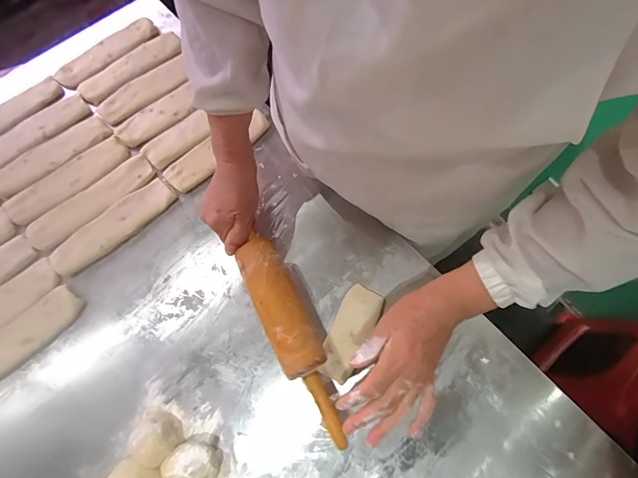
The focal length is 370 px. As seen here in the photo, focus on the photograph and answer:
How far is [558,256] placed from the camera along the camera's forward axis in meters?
0.320

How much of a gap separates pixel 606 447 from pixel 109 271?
0.712 meters

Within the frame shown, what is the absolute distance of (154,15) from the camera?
0.685 metres

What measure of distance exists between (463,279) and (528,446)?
0.892 ft

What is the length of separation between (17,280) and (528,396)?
2.379 ft

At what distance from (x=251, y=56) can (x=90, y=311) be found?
0.411 meters

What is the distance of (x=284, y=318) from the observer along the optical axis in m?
0.426

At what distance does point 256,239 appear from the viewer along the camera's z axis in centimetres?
46.2

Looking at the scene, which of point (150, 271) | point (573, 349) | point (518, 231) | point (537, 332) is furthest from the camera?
point (537, 332)

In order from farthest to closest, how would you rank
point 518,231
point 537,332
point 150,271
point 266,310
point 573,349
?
point 537,332 → point 573,349 → point 150,271 → point 266,310 → point 518,231

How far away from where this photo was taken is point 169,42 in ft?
2.146

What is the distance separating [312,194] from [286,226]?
66 mm

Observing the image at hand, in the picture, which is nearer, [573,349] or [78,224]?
[78,224]

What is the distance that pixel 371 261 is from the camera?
0.553 metres

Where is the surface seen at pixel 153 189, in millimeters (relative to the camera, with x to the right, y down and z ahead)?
(-253, -76, 573)

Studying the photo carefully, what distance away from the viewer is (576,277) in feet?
1.071

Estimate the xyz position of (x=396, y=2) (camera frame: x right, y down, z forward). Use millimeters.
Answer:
(36, -110, 169)

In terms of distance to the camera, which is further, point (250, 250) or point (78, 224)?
point (78, 224)

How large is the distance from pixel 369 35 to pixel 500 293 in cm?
27.9

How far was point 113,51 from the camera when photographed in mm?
652

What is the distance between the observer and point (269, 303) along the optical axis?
432 millimetres

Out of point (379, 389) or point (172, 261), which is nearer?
point (379, 389)

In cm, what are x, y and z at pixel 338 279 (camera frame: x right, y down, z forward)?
(3.0, 6.0, 54.6)
